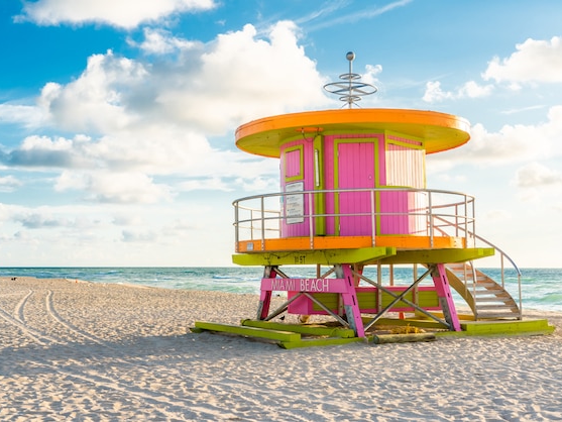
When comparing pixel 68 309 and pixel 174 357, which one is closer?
pixel 174 357

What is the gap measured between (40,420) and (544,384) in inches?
238

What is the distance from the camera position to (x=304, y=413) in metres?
6.98

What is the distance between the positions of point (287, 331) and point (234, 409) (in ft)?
20.9

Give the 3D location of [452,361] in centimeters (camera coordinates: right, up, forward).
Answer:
(263, -232, 1022)

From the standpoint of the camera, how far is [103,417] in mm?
6903

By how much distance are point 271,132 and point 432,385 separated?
6530 millimetres

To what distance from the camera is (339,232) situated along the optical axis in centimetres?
1273

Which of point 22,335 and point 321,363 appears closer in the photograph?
point 321,363

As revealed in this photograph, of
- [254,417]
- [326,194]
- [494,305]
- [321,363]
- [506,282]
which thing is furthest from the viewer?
[506,282]

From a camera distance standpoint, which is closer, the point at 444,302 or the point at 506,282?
the point at 444,302

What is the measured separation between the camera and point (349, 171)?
1276 centimetres

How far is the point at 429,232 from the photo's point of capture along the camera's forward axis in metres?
13.2

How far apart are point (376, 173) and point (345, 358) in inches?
151

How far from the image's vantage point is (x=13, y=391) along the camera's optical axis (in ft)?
27.2

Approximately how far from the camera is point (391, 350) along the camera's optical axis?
11476mm

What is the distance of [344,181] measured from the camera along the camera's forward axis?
12.7m

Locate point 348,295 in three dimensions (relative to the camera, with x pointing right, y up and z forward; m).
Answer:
(1.27, -1.58, 12.47)

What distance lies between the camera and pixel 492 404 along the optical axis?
736cm

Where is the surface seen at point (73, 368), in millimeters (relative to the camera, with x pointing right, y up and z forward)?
(-3111, -2363, 9942)

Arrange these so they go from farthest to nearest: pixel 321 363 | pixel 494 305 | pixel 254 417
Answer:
pixel 494 305 → pixel 321 363 → pixel 254 417

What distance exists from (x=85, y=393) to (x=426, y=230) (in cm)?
765

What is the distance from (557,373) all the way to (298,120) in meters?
6.31
